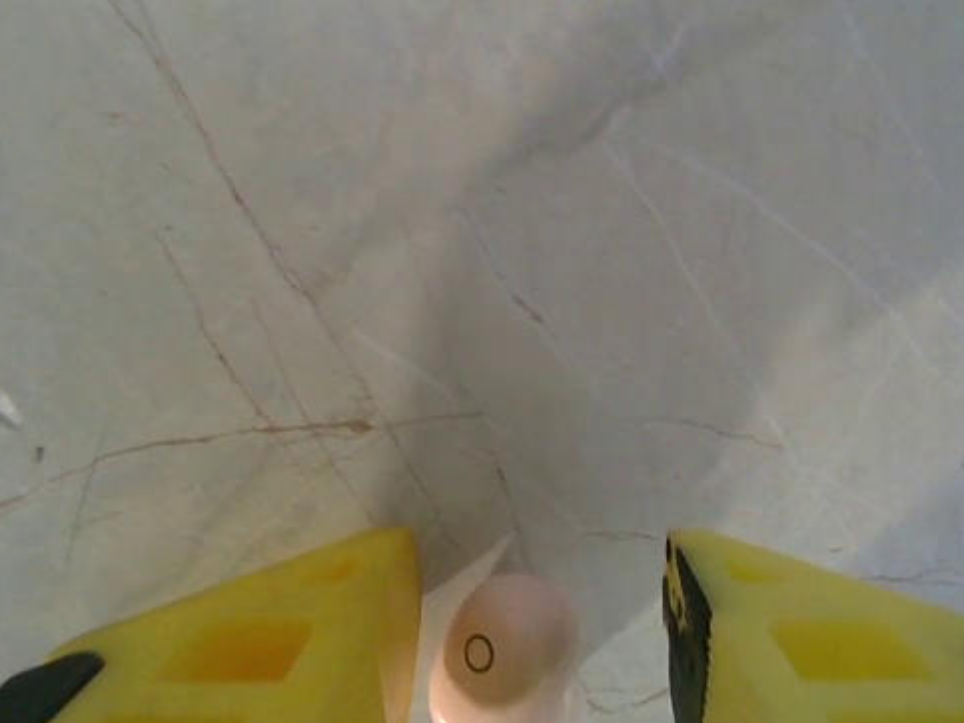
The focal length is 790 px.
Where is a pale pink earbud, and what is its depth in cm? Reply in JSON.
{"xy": [499, 656], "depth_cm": 9.0}
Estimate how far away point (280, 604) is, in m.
0.07
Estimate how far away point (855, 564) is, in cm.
12.6
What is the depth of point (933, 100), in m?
0.11
